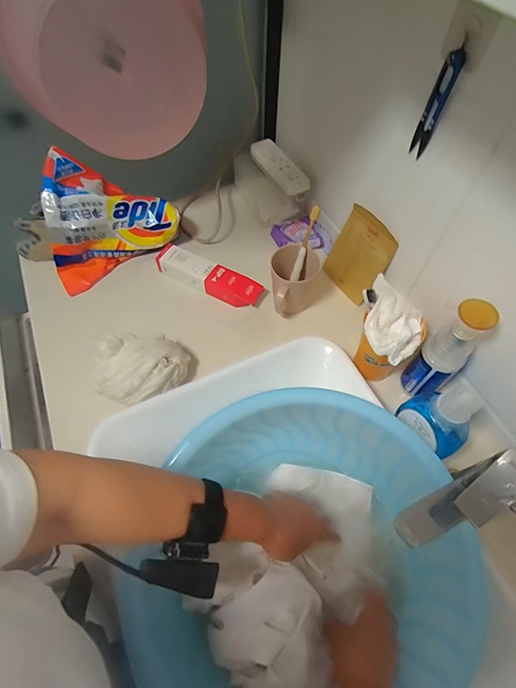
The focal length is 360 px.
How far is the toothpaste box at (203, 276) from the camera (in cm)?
68.9
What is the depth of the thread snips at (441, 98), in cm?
43.0
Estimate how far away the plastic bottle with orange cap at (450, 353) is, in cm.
49.7
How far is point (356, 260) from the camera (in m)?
0.644
